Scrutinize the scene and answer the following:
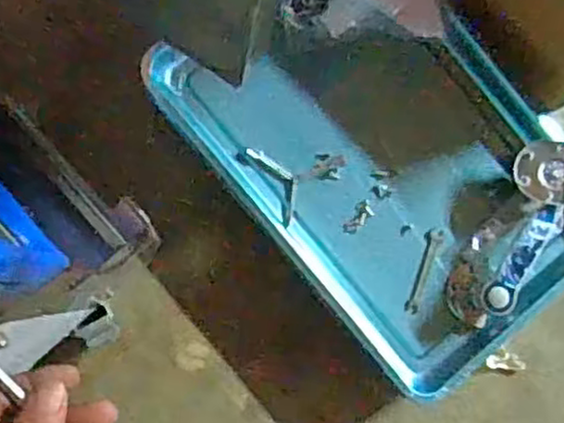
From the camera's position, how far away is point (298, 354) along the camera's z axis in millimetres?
1001

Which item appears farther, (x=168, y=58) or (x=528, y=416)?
(x=528, y=416)

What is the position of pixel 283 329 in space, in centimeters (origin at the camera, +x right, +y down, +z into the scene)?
(0.2, 16.4, 100.4)

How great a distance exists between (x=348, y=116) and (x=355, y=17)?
0.424 ft

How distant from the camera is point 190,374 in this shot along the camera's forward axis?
0.977 metres

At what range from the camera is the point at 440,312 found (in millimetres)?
970

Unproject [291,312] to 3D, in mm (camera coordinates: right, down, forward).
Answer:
(13, 141, 1005)

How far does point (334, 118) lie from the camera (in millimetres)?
993

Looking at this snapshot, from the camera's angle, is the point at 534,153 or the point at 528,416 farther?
the point at 528,416

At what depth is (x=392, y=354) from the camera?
94.1 cm

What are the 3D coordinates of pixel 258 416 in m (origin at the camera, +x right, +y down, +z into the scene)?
(-0.032, 0.282, 0.986)

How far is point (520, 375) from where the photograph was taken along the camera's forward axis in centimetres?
103.6

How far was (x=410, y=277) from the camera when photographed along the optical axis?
974mm

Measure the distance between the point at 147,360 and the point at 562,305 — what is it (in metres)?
0.603

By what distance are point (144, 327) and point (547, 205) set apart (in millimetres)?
551

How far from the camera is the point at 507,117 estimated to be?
3.280 ft

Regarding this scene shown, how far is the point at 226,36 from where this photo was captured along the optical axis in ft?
3.174

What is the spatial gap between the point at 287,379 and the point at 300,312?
0.096 m

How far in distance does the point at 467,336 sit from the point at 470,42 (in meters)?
0.397

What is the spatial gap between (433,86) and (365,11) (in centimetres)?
13.6
